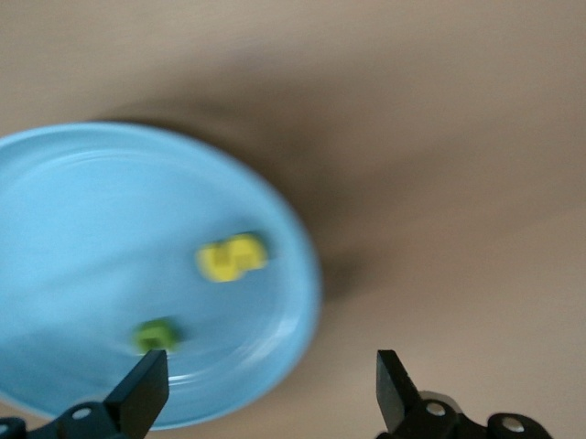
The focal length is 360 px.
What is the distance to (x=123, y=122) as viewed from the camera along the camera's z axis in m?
0.170

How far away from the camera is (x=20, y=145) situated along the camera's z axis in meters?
0.146

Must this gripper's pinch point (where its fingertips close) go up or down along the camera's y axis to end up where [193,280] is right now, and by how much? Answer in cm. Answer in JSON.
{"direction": "up", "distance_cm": 3.0}

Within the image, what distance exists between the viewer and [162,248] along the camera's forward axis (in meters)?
0.194

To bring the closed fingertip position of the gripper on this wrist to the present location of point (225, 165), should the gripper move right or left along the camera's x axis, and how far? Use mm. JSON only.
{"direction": "left", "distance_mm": 21}

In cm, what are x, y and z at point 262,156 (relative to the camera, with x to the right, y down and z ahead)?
(-1.8, -3.5, 18.7)

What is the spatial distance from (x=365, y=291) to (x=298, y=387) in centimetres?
9.3

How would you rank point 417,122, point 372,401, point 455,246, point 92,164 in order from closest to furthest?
1. point 92,164
2. point 417,122
3. point 455,246
4. point 372,401

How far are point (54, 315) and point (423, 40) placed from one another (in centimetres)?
24.7

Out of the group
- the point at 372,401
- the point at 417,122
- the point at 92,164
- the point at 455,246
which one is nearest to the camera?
the point at 92,164

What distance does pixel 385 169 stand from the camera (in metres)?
0.200

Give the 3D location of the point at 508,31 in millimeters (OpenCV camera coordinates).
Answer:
(108, -97, 178)

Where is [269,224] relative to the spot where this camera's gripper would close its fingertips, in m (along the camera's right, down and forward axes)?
(-0.004, -0.062, 0.024)

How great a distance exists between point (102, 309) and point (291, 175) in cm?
13.4

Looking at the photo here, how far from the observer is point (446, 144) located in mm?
199

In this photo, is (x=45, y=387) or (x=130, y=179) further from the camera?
(x=45, y=387)

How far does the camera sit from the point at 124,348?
21.7 cm

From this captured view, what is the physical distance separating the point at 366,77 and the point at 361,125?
24 millimetres

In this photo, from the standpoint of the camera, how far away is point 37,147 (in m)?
0.151

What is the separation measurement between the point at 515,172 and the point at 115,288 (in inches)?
9.61

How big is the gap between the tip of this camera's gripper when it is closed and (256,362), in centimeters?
6.9

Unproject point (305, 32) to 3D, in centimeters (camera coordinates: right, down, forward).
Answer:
(0.4, -9.0, 16.5)

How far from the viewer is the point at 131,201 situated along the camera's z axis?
181 mm

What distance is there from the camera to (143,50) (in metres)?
0.159

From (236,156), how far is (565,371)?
327 millimetres

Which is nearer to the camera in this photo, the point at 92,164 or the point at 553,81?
the point at 92,164

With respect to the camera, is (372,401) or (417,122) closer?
(417,122)
